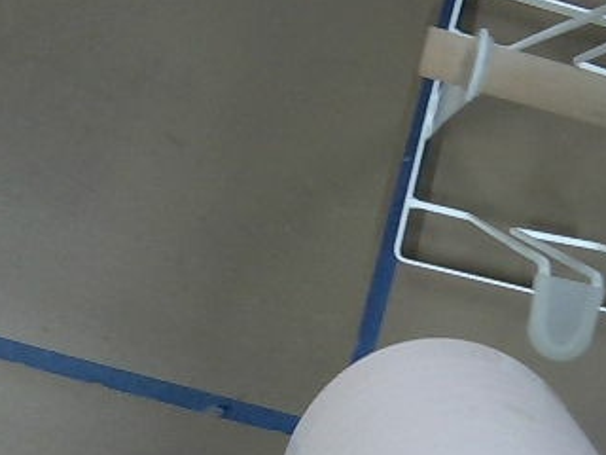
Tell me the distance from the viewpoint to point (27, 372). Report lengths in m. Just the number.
0.425

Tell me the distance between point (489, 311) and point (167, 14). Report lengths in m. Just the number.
0.201

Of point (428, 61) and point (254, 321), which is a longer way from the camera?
point (254, 321)

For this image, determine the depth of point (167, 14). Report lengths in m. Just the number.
0.415

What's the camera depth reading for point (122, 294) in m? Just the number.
0.420

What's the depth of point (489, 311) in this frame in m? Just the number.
0.405

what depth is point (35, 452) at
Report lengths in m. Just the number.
0.425

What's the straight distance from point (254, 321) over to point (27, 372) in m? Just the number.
0.108

